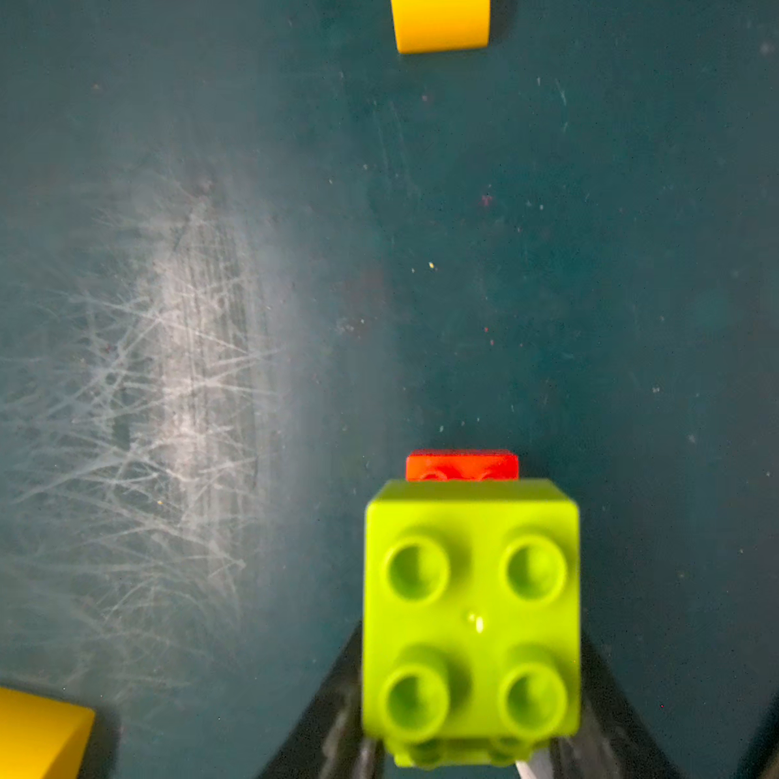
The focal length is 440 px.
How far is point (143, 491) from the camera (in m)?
0.137
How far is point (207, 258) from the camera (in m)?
0.144
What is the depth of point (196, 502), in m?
0.138
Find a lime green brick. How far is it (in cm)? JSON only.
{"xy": [470, 607], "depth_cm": 6.4}
